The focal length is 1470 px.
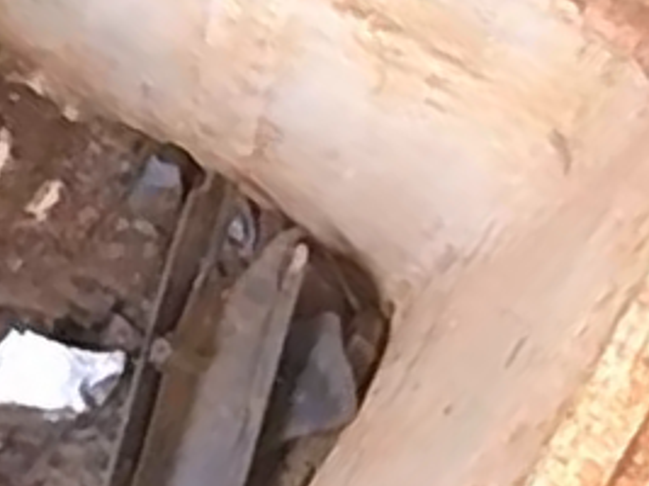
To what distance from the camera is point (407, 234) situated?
1.762 ft

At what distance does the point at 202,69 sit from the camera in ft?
1.603

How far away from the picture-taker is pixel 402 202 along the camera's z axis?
50.6 centimetres

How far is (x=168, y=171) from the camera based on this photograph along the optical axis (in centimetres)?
60.3

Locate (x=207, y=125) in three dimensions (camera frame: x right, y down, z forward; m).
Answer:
(-0.043, -0.044, 0.544)

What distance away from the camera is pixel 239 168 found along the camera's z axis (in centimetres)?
57.1

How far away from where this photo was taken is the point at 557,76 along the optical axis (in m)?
0.352

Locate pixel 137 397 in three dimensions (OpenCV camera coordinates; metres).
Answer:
(-0.070, 0.058, 0.548)

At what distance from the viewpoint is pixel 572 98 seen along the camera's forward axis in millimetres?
359

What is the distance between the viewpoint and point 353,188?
521 mm

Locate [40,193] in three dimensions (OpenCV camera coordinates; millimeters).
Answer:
(-120, -21, 616)

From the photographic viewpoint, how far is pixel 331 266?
59.3 cm
